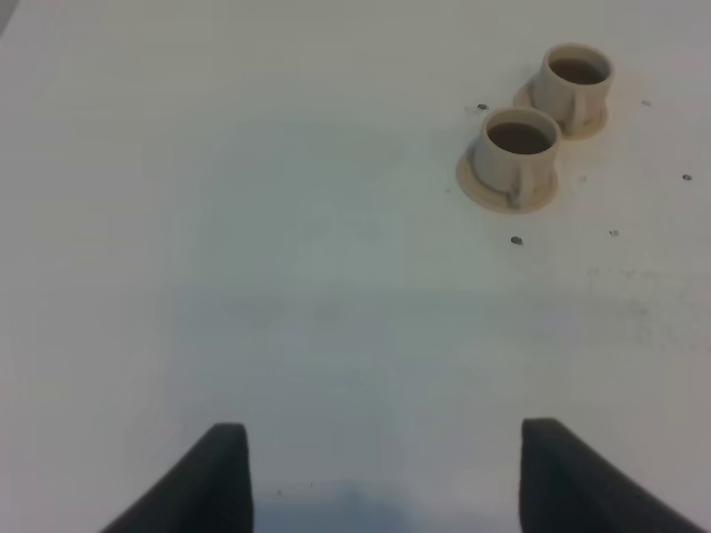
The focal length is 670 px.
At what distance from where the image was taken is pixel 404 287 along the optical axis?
0.315 metres

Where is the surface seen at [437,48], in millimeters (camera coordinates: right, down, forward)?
(47, -138, 421)

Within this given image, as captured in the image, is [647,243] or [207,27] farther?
[207,27]

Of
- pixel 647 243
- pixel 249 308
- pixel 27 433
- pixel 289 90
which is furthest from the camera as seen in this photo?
pixel 289 90

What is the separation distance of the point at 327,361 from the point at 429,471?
62 millimetres

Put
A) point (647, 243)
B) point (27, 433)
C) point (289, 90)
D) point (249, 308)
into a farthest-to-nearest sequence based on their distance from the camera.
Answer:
point (289, 90)
point (647, 243)
point (249, 308)
point (27, 433)

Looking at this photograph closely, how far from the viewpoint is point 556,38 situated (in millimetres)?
436

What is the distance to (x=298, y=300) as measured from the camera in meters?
0.306

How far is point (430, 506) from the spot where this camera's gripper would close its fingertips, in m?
0.149

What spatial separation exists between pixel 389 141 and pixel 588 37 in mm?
168

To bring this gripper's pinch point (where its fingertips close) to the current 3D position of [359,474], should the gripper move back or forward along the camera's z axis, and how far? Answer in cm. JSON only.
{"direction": "forward", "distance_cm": 13.9}

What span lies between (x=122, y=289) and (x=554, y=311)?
0.197 m

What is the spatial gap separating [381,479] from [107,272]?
0.154 metres

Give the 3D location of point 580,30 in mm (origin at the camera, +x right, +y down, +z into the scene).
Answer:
(142, -157, 443)

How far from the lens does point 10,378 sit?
0.275 m

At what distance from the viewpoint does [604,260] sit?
334 mm

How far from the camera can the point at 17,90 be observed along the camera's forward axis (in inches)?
14.75

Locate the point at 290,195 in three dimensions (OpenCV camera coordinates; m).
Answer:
(-0.036, -0.038, 0.342)

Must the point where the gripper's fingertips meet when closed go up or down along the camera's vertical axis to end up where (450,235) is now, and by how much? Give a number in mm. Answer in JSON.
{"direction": "up", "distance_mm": 47}

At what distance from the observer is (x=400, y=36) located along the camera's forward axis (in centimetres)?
42.5

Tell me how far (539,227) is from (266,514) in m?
0.192

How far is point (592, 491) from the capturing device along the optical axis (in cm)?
9.2

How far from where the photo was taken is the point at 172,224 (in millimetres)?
327

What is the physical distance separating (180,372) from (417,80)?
0.224 m

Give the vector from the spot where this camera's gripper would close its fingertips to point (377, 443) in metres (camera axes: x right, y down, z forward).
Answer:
(0.003, 0.039, 0.147)

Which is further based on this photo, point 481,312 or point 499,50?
point 499,50
